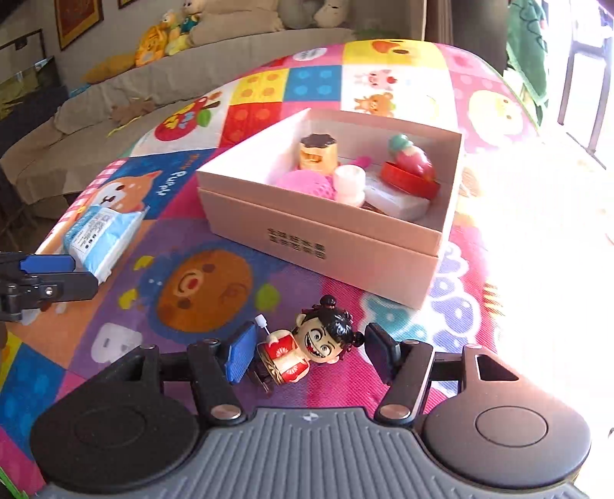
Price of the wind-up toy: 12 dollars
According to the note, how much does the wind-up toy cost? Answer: The wind-up toy costs 12 dollars.
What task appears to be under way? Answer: A robot seems to be picking up small items and sorting them, perhaps into the pink box.
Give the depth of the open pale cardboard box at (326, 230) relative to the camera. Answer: The open pale cardboard box at (326, 230) sits about 18.6 cm away.
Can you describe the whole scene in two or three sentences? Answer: A dark robotic gripper holds a small wind-up style figure with black hair and a red outfit above a table or surface covered in a colourful cartoon-patterned cloth. A pale pink box with several small items inside sits just beyond it, and a second gripper is partly visible at the left edge near a blue and white packet. In the background there is a couch with plush toys on it.
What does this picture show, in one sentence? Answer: It shows a robot gripper grasping a small cartoonish toy figure in front of an open pink box on a brightly patterned cover.
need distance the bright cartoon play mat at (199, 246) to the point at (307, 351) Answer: Somewhere around 17.2 cm.
